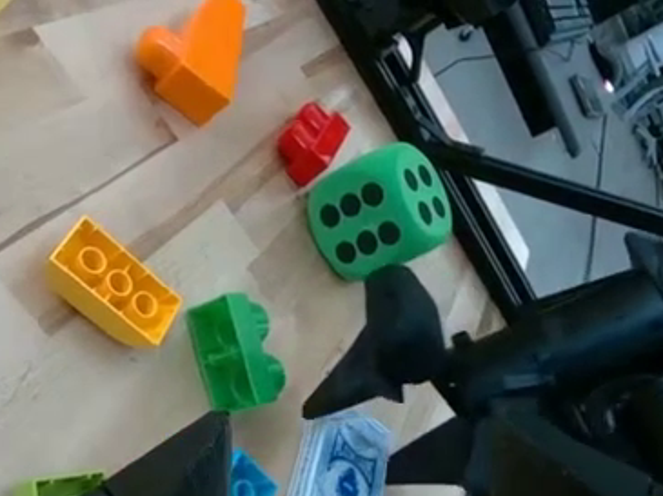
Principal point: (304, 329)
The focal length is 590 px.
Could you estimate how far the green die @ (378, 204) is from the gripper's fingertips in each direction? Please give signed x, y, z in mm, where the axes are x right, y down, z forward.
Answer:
(41, -104, 294)
